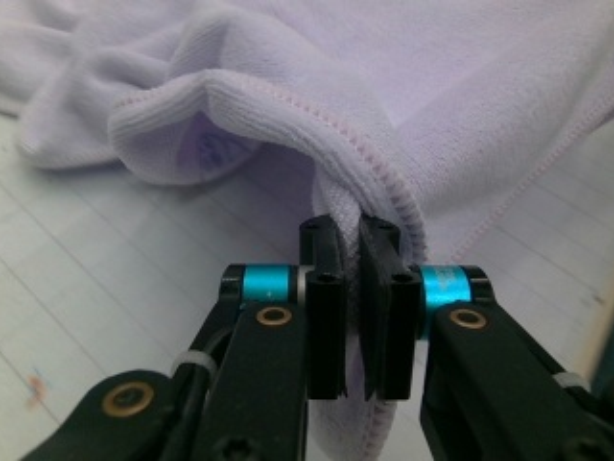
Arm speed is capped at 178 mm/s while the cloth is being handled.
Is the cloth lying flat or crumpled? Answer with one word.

Crumpled

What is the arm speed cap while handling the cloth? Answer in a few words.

178 mm/s

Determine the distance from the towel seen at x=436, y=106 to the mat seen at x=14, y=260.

About 17.1 centimetres.

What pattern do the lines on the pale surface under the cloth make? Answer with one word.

Grid

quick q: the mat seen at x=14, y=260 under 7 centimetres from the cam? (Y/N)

N.

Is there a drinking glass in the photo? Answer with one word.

No

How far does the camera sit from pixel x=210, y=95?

About 12.0 centimetres.

